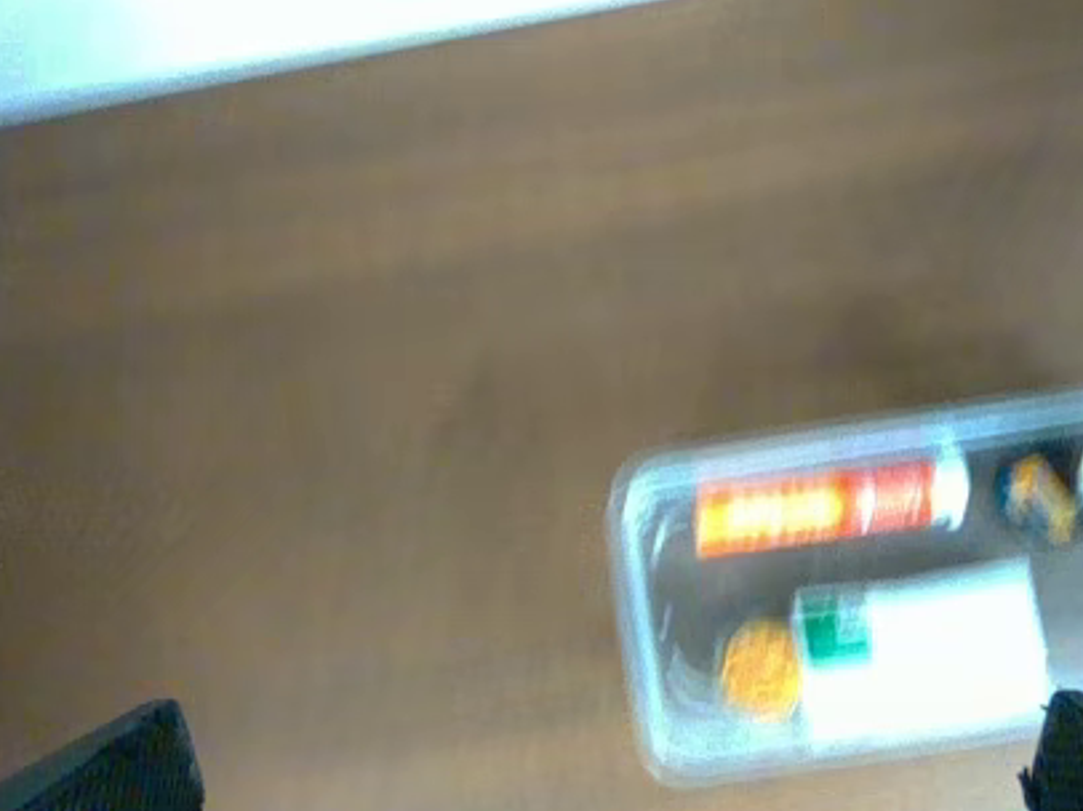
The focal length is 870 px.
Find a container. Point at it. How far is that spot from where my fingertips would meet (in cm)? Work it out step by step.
Where the fingertips would meet: at (616, 745), depth ~ 9.5 cm
Container: at (921, 620), depth ~ 43.9 cm
Forward = object depth - fingertip depth = 43.9 - 9.5 = 34.4 cm
Right of the fingertips ~ 15.2 cm
Down from the fingertips ~ 5.9 cm
Total distance = sqrt(forward**2 + right**2 + down**2) = sqrt(34.4**2 + 15.2**2 + 5.9**2) = 38.1 cm
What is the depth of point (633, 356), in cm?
49.6
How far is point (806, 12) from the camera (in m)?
0.529
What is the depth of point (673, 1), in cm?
53.4
